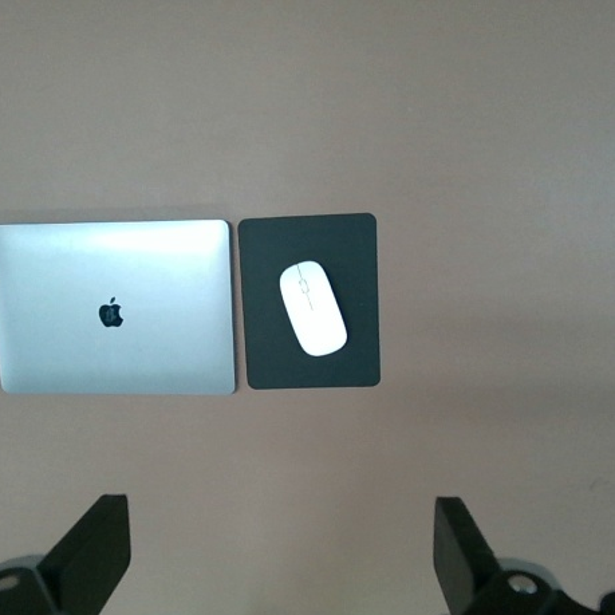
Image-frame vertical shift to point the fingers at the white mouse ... Up.
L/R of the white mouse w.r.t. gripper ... Right.
